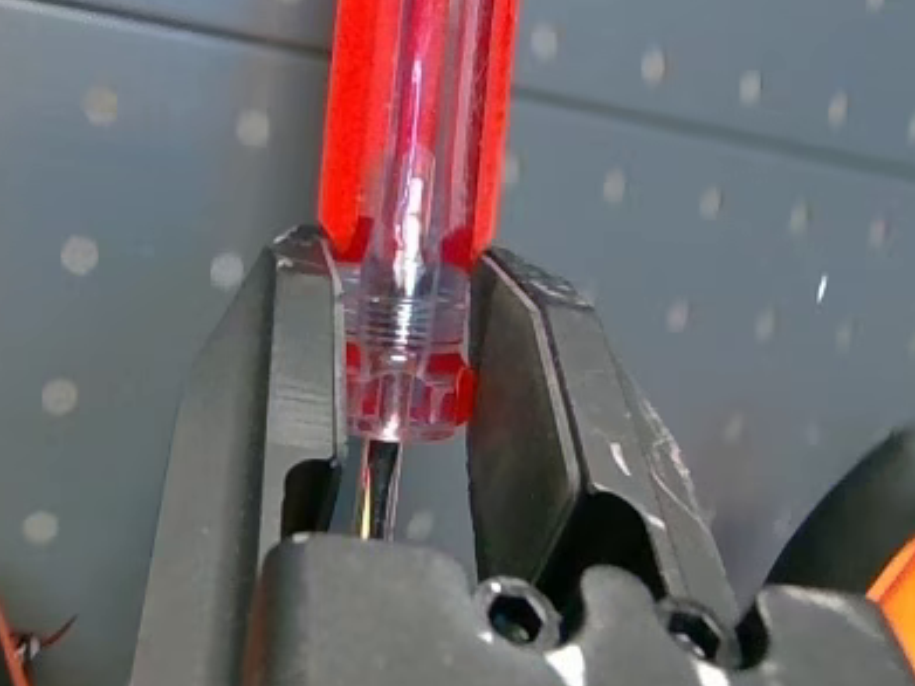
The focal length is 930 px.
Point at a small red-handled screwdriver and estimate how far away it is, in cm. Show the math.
Location: (422, 57)
Edge pixels: (325, 130), (504, 147)
Size in the image = sqrt((504 - 325)^2 + (147 - 130)^2) = 180 px
Physical size ≈ 2.2 cm
Distance = focal length * physical size / size in the image = 930 * 2.2 / 180 = 11.4 cm
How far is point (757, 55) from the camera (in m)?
0.172
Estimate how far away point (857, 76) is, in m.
0.179
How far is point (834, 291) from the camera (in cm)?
19.1
